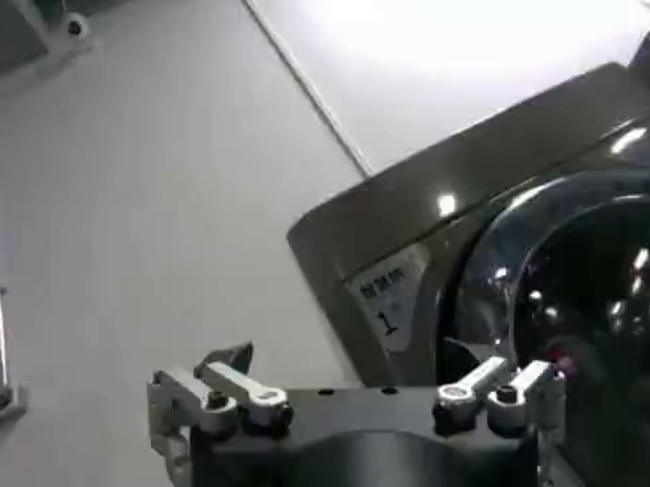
Let me know the depth of pixel (37, 315).
1.49 meters
Give me the depth of pixel (29, 303).
1.51 meters
Relative to the camera, is pixel (319, 29) farther off than pixel (65, 267)? Yes or no?
Yes
In this picture, how far from the camera is pixel (258, 103)?
1.78 meters
Estimate how far from the lens pixel (78, 60) is.
2.09 meters
